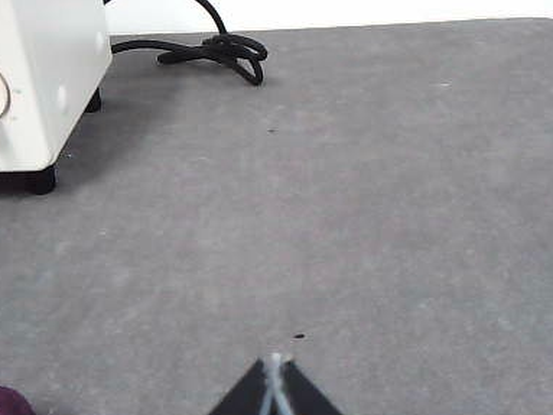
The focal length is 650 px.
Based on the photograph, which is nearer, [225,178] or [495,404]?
[495,404]

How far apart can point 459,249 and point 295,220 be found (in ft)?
0.329

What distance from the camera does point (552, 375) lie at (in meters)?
0.287

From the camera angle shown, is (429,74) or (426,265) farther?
(429,74)

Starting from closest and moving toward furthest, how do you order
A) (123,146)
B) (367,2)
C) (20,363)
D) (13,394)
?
(13,394)
(20,363)
(123,146)
(367,2)

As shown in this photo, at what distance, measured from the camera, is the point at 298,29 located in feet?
2.520

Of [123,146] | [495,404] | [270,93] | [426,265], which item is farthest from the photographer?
[270,93]

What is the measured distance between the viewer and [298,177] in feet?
1.493

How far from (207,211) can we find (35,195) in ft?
0.385

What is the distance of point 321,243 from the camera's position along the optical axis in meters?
0.381

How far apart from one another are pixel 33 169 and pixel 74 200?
35mm

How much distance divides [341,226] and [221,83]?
0.271 meters

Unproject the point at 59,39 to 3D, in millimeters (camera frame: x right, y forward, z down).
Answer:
(-141, 435, -109)

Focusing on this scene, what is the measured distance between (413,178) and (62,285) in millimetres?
241

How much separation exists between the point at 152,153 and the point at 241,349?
226 millimetres

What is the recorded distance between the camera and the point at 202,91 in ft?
1.969

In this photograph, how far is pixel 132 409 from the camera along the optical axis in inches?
10.72

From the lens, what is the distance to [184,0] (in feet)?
2.463

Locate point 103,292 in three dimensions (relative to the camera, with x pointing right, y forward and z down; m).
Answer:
(-0.092, 0.344, 0.045)

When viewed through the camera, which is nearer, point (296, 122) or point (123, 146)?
point (123, 146)

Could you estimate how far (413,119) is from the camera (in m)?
0.539

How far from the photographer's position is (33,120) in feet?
1.289

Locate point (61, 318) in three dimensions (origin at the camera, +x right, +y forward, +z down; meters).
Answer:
(-0.108, 0.325, 0.056)
